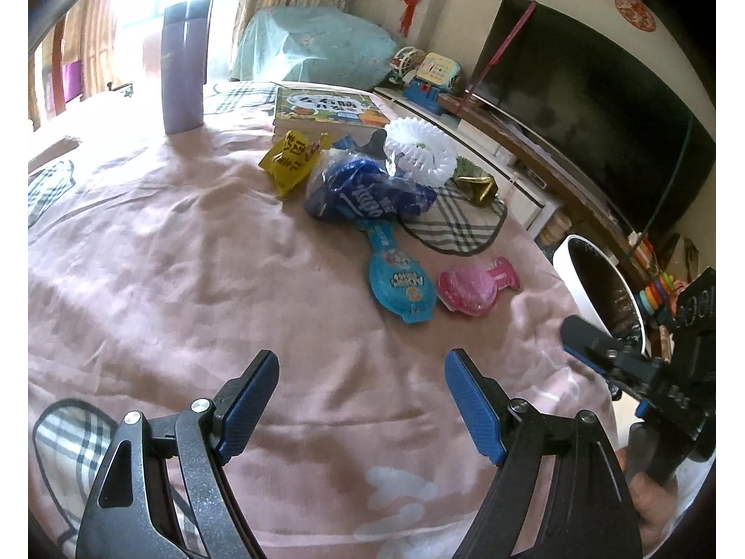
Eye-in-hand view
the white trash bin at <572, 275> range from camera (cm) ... 22.4
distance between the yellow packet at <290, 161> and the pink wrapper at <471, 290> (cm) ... 16.6
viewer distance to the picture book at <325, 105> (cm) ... 30.7
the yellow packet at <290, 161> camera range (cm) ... 18.4
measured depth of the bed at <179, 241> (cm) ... 16.1
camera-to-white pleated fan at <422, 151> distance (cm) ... 22.5
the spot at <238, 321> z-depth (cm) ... 14.2
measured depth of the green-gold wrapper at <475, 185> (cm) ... 27.1
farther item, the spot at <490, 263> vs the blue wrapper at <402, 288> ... spot at <490, 263>
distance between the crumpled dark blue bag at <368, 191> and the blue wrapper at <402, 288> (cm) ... 6.9
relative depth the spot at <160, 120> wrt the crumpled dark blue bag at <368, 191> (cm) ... 9.7
